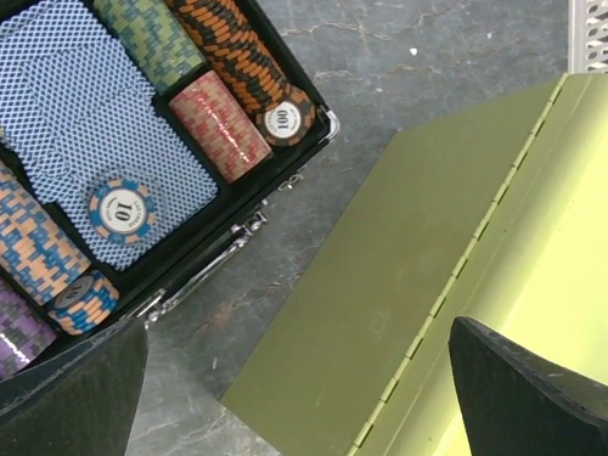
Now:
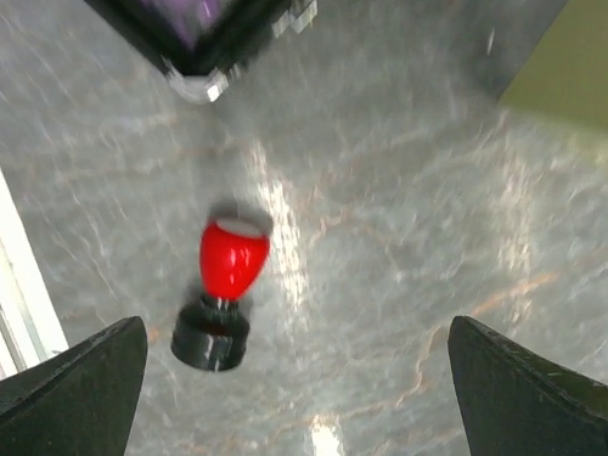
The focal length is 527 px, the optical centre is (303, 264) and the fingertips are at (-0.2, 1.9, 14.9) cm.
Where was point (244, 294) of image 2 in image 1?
out of view
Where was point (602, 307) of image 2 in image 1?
out of view
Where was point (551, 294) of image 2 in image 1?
out of view
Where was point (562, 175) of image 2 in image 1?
[264, 446]
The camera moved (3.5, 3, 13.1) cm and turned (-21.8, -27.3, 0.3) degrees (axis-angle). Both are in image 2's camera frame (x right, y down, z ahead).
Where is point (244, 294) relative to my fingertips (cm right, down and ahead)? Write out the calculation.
Same point in image 1: out of view, so can't triangulate
Estimated depth: about 30.4 cm
Right of the camera = (x - centre x) * depth / focal length = (244 - 303) * 30.4 / 527 = -3.4 cm
Down from the camera = (y - centre y) * depth / focal length = (294 - 264) * 30.4 / 527 = 1.7 cm
Offset = (right, down, depth) - fingertips = (-3.4, 1.7, 30.4) - (-0.2, 1.9, 14.9) = (-3.2, -0.2, 15.5) cm
Between the fingers? no
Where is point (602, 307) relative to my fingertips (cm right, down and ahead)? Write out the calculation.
Same point in image 1: out of view, so can't triangulate
Estimated depth: about 30.6 cm
Right of the camera = (x - centre x) * depth / focal length = (602 - 303) * 30.6 / 527 = 17.4 cm
Down from the camera = (y - centre y) * depth / focal length = (307 - 264) * 30.6 / 527 = 2.5 cm
Offset = (right, down, depth) - fingertips = (17.4, 2.5, 30.6) - (-0.2, 1.9, 14.9) = (17.6, 0.6, 15.7) cm
Between the fingers? no
